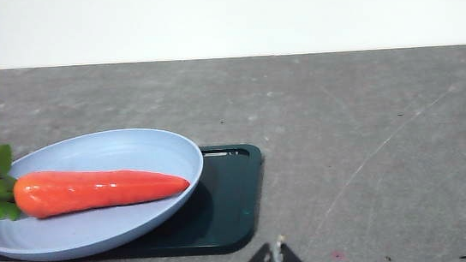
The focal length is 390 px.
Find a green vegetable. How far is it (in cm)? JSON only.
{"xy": [5, 209], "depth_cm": 33.0}
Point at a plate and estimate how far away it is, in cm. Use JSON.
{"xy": [91, 231], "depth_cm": 31.9}
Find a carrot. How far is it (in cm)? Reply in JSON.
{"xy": [45, 194], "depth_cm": 31.9}
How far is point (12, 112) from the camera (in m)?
0.578
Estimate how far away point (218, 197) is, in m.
0.356
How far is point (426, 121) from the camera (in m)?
0.460
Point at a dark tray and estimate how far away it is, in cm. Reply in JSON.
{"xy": [214, 223], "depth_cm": 32.5}
